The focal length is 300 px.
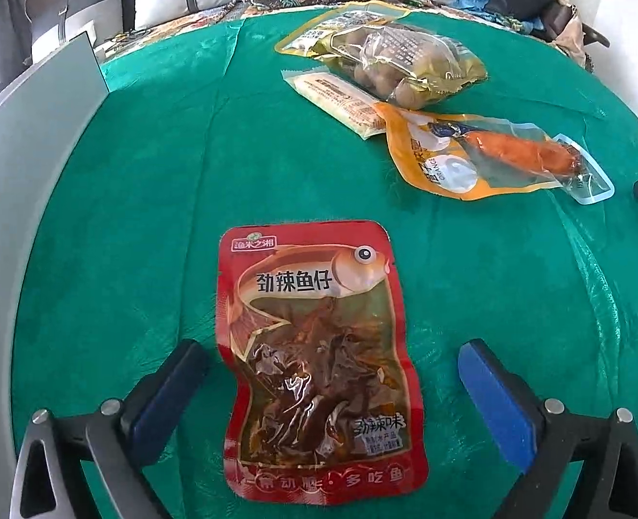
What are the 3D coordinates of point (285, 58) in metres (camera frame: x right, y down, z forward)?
(-0.036, -0.209, 0.258)

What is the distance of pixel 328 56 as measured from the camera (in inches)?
7.92

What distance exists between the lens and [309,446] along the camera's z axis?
0.09m

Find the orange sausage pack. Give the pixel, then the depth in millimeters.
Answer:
(496, 156), 147 millimeters

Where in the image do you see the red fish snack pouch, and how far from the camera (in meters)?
(317, 360), 0.107 meters

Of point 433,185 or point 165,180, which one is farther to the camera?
point 165,180

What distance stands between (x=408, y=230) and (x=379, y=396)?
8.0 cm

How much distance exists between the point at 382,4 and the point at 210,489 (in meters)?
0.47

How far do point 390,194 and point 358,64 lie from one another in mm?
115

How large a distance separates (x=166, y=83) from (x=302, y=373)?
1.057 feet

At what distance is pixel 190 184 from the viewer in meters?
0.16

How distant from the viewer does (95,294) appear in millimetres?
128

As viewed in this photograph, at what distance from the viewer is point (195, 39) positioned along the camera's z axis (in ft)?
1.13

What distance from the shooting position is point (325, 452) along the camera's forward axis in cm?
8.8

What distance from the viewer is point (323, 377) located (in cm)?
10.3

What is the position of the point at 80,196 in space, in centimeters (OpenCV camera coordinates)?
(-18.2, -4.7, 16.9)

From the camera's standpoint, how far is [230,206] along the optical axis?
0.502 ft

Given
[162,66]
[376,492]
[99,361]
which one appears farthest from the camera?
[162,66]

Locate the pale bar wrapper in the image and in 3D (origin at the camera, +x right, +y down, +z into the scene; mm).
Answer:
(341, 101), at (14, -106, 180)

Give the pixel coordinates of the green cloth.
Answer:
[133, 215]

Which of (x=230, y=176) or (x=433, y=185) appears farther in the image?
(x=230, y=176)
